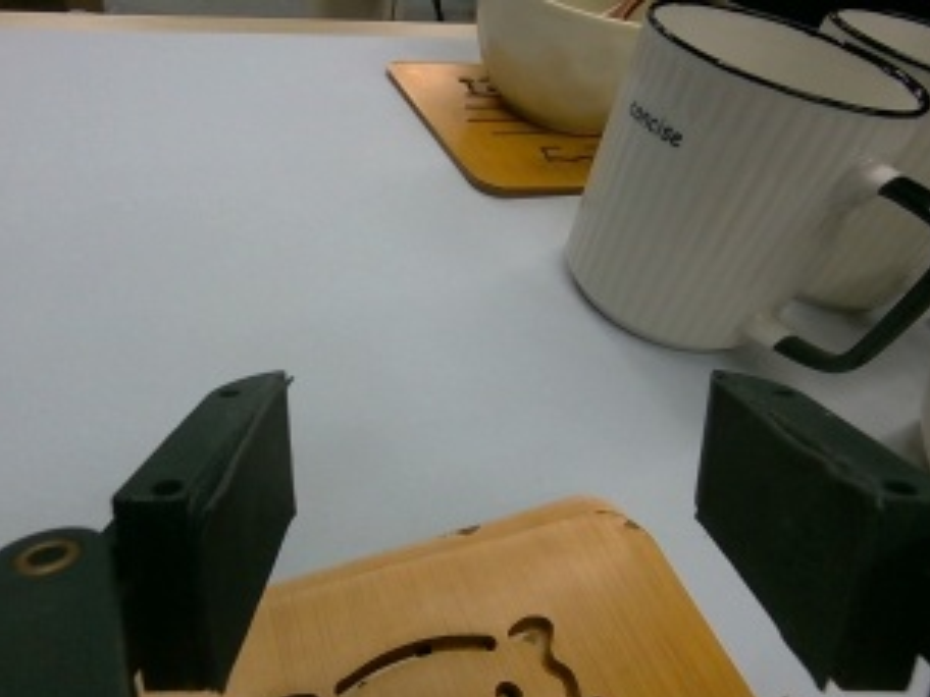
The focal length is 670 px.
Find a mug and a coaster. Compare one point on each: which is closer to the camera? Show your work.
Mug: pixel (760, 114), depth ≈ 18.2 cm
Coaster: pixel (518, 160), depth ≈ 32.2 cm
Comparison: 18.2 < 32.2
Answer: mug
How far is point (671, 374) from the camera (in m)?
0.235
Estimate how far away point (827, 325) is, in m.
0.276
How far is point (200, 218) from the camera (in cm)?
24.9
